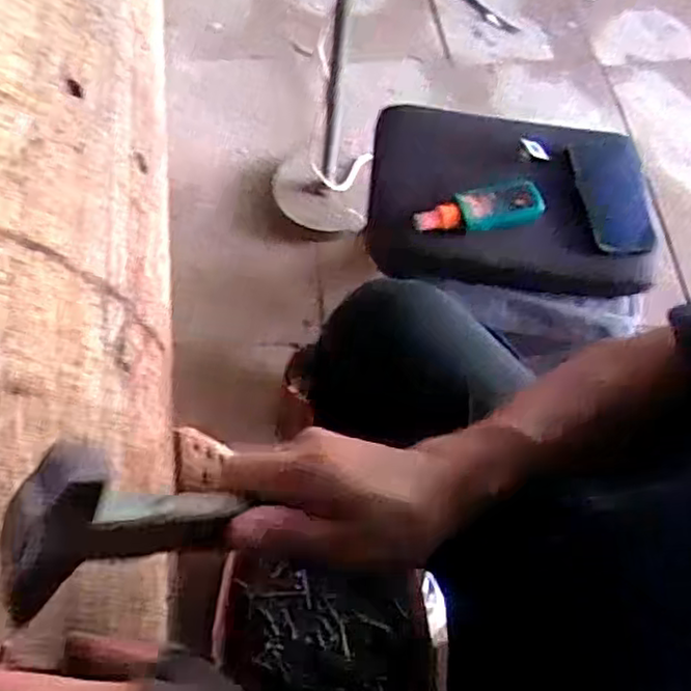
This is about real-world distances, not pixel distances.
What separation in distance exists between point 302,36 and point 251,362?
0.71m

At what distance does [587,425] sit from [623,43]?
1252mm

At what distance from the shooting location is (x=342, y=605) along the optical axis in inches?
19.36

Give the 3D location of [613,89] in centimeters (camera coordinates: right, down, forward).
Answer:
(49.8, -47.5, 132.8)

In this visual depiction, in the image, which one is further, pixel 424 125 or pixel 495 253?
pixel 424 125

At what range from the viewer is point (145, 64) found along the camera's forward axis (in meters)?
0.65

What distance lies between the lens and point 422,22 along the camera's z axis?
1395 millimetres

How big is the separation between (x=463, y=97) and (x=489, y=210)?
25.55 inches

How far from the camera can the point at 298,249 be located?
1144 mm

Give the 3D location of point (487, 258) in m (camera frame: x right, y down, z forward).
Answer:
(0.167, -0.102, 0.843)

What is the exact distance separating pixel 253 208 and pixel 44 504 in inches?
37.82

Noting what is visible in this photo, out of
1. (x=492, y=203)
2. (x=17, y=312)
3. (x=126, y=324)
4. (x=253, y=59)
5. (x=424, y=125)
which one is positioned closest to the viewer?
(x=17, y=312)

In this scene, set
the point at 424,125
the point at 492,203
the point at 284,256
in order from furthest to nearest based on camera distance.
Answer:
the point at 284,256 → the point at 424,125 → the point at 492,203

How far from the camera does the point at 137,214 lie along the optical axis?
1.811ft

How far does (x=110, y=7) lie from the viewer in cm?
59.6

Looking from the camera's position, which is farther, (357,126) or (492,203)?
(357,126)

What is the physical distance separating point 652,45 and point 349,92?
64.2 centimetres

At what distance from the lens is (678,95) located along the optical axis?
1.29 metres

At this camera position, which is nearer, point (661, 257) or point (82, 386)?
point (82, 386)

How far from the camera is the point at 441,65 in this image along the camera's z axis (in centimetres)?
137.7

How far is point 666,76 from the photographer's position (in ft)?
4.44

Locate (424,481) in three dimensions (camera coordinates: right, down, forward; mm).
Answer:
(42, 73, 382)

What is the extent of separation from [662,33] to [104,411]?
4.641ft
